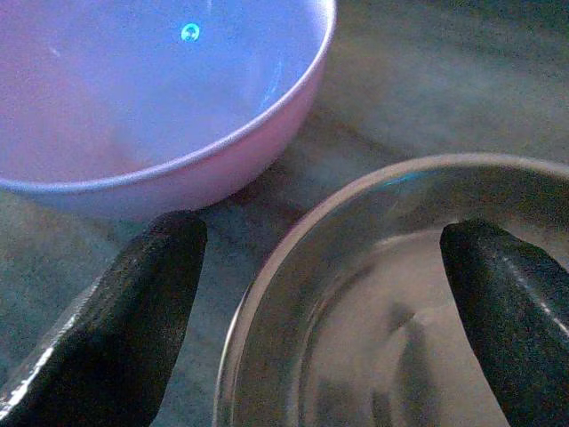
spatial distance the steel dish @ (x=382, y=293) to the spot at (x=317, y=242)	0.030 meters
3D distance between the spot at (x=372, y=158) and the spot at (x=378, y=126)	0.019 meters
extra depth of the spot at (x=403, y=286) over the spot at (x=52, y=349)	0.070 meters
